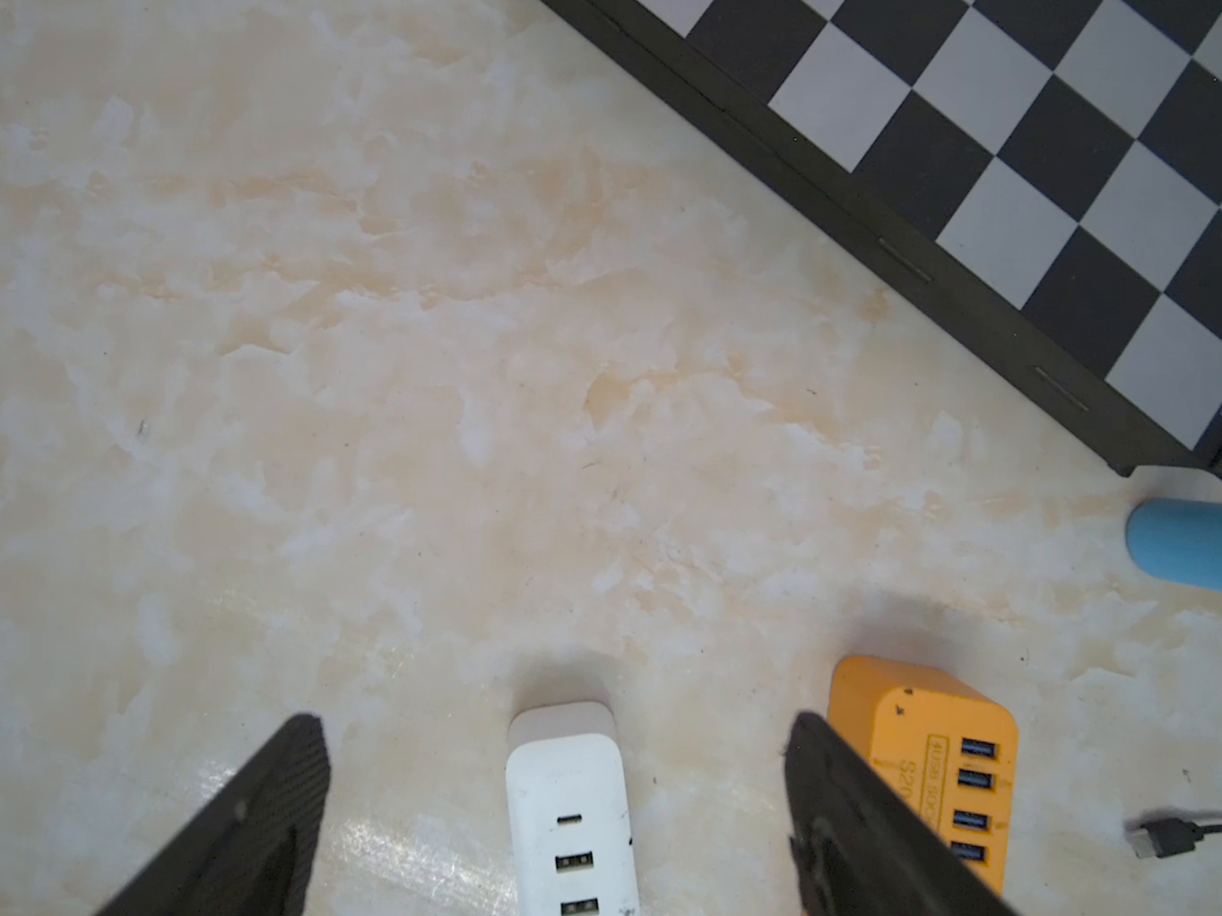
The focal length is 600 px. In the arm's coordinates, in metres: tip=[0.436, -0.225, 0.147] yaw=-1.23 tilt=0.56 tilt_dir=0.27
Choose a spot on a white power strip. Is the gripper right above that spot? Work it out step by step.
White power strip: at (563, 761)
Going straight down, the gripper lands at: (543, 584)
Gap right in the image ≈ 0.006 m
Gap up in the image ≈ -0.050 m
Image right, in the arm's axes = (cos(yaw), sin(yaw)) = (cos(-1.23), sin(-1.23)) = (0.334, -0.942)
Image up, in the arm's axes = (-sin(yaw), cos(yaw)) = (0.942, 0.334)
Move = gap right × image right + gap up × image up = 0.006 × (0.334, -0.942) + (-0.050) × (0.942, 0.334) = (-0.045, -0.022) m
Target = tip + move = (0.436, -0.225) + (-0.045, -0.022) = (0.391, -0.247) m
Distance to move = √((-0.045)² + (-0.022)²) = 0.050 m
Lined up (within 0.02 m)? 0.050 ≥ 0.02, so no
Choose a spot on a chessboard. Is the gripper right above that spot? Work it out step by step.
Chessboard: at (1065, 99)
Going straight down, the gripper lands at: (543, 584)
Gap right in the image ≈ 0.178 m
Gap up in the image ≈ 0.158 m
Image right, in the arm's axes = (cos(yaw), sin(yaw)) = (cos(-1.23), sin(-1.23)) = (0.334, -0.942)
Image up, in the arm's axes = (-sin(yaw), cos(yaw)) = (0.942, 0.334)
Move = gap right × image right + gap up × image up = 0.178 × (0.334, -0.942) + 0.158 × (0.942, 0.334) = (0.208, -0.115) m
Target = tip + move = (0.436, -0.225) + (0.208, -0.115) = (0.644, -0.340) m
Distance to move = √(0.208² + (-0.115)²) = 0.238 m
Lined up (within 0.02 m)? 0.238 ≥ 0.02, so no
